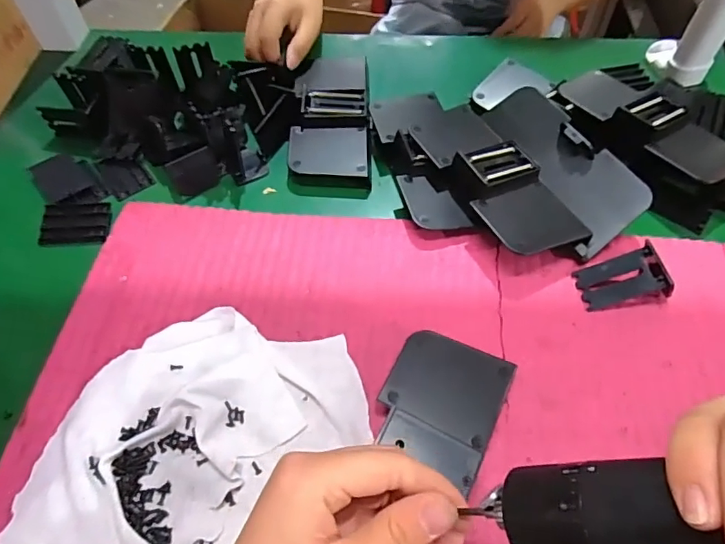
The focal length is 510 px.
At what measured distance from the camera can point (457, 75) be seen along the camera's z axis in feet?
1.710

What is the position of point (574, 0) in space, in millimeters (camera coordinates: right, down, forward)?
(308, -395, 741)

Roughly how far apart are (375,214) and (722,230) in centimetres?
28.8

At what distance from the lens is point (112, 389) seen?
0.333 meters

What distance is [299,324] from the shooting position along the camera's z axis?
367mm

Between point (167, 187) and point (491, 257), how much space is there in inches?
11.08

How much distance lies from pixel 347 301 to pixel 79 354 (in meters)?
0.191

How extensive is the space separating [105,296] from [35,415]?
9.1cm

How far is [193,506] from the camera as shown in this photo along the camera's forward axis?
30.0 cm

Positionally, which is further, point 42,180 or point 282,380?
point 42,180

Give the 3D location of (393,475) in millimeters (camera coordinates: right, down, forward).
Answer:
(13, 87, 219)

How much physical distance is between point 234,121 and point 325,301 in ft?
0.654

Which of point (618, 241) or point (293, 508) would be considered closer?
point (293, 508)

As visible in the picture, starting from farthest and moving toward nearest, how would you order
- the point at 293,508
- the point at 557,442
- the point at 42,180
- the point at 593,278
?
the point at 42,180 → the point at 593,278 → the point at 557,442 → the point at 293,508

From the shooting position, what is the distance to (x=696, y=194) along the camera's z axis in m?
0.435

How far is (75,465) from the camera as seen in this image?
30.8cm

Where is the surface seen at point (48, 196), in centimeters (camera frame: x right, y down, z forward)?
(-27.2, -6.5, 44.0)

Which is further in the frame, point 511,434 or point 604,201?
point 604,201

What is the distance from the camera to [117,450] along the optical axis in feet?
1.028

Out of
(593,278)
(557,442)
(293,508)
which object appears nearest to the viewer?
(293,508)

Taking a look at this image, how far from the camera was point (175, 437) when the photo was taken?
12.64 inches

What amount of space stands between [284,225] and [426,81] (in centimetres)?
22.5

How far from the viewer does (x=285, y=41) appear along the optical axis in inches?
19.44
